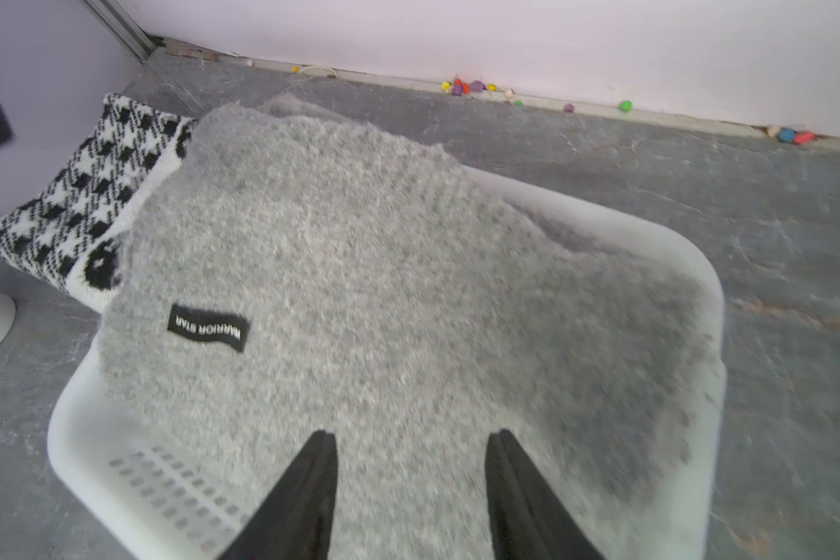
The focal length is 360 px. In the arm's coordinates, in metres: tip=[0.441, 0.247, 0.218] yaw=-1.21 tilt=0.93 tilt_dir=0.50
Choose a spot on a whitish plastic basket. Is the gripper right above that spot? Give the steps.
Whitish plastic basket: pixel (77, 448)
Where the gripper would land: (446, 452)
Error right in the picture ≈ -0.221 m
Error up in the picture ≈ -0.002 m
Picture right, in the arm's axes = (cos(yaw), sin(yaw)) = (cos(-1.21), sin(-1.21)) = (0.353, -0.936)
Picture up, in the arm's axes = (-sin(yaw), cos(yaw)) = (0.936, 0.353)
Move = error right * picture right + error up * picture up = -0.221 * (0.353, -0.936) + (-0.002) * (0.936, 0.353) = (-0.080, 0.206) m
New position = tip + move = (0.441, 0.247) + (-0.080, 0.206) = (0.361, 0.453) m
Length of the move = sqrt((-0.080)^2 + 0.206^2) = 0.221 m
Lined up (within 0.02 m)? 0.221 >= 0.02, so no
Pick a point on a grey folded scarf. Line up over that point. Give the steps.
Grey folded scarf: pixel (363, 281)
Where the gripper would land: (446, 452)
Error right in the picture ≈ -0.039 m
Error up in the picture ≈ 0.077 m
Picture right, in the arm's axes = (cos(yaw), sin(yaw)) = (cos(-1.21), sin(-1.21)) = (0.353, -0.936)
Picture up, in the arm's axes = (-sin(yaw), cos(yaw)) = (0.936, 0.353)
Move = error right * picture right + error up * picture up = -0.039 * (0.353, -0.936) + 0.077 * (0.936, 0.353) = (0.058, 0.064) m
New position = tip + move = (0.441, 0.247) + (0.058, 0.064) = (0.499, 0.311) m
Length of the move = sqrt(0.058^2 + 0.064^2) = 0.086 m
Lined up before the move (within 0.02 m)? 0.086 >= 0.02, so no
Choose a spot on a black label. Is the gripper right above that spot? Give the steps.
Black label: pixel (207, 326)
Where the gripper would land: (446, 452)
Error right in the picture ≈ -0.136 m
Error up in the picture ≈ 0.060 m
Picture right, in the arm's axes = (cos(yaw), sin(yaw)) = (cos(-1.21), sin(-1.21)) = (0.353, -0.936)
Picture up, in the arm's axes = (-sin(yaw), cos(yaw)) = (0.936, 0.353)
Move = error right * picture right + error up * picture up = -0.136 * (0.353, -0.936) + 0.060 * (0.936, 0.353) = (0.008, 0.148) m
New position = tip + move = (0.441, 0.247) + (0.008, 0.148) = (0.449, 0.395) m
Length of the move = sqrt(0.008^2 + 0.148^2) = 0.148 m
Lined up (within 0.02 m)? 0.148 >= 0.02, so no
